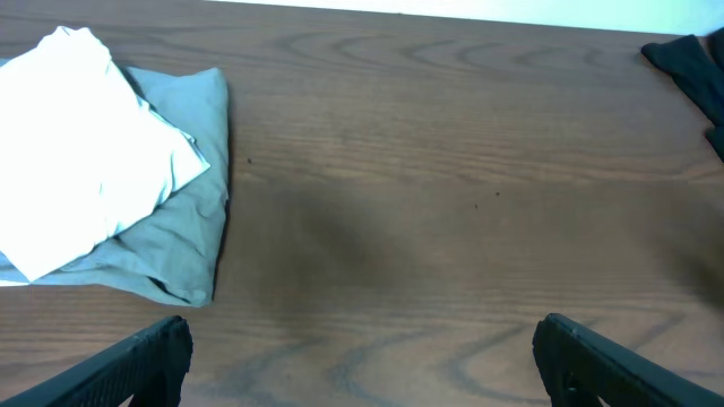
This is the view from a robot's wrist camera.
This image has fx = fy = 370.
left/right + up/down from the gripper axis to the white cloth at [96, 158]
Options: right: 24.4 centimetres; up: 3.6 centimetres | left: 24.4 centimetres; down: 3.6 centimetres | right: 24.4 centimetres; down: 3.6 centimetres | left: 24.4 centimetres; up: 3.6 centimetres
left: 24.4 centimetres; down: 3.6 centimetres
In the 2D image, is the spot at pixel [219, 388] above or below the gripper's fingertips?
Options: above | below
below
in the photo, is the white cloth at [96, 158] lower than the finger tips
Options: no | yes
no
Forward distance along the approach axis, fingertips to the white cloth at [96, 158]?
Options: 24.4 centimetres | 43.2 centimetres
24.4 centimetres
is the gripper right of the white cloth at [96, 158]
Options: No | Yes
Yes
